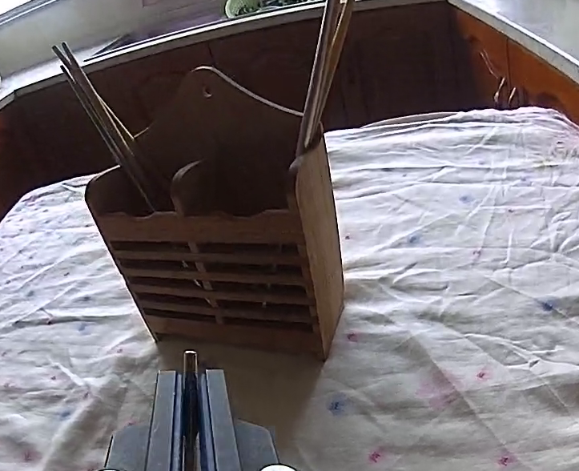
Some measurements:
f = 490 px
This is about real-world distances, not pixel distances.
**What is the distance between the point at (163, 404) and the point at (170, 43), measured point to point? A rough figure will do. Use a full sentence.**
The 3D distance between the point at (163, 404) and the point at (170, 43) comes to 145 cm.

**Find the depth of the point at (560, 135). A rough figure will do. Use a full sentence.**
The estimated depth of the point at (560, 135) from the camera is 52 cm.

**how far is it the point at (560, 135) to the point at (10, 66)
A rough figure will do. Use a full sentence.**
A string stretched from the point at (560, 135) to the point at (10, 66) would measure 232 cm.

**Please verify whether the lens is less than 49 cm from the point at (246, 247).**
Yes

**Distance of the point at (10, 66) from the lens? A rough figure will do. Use a full sentence.**
In this image, the depth of the point at (10, 66) is roughly 200 cm.

**Is the point at (163, 404) out past 6 cm from the camera?**
Yes

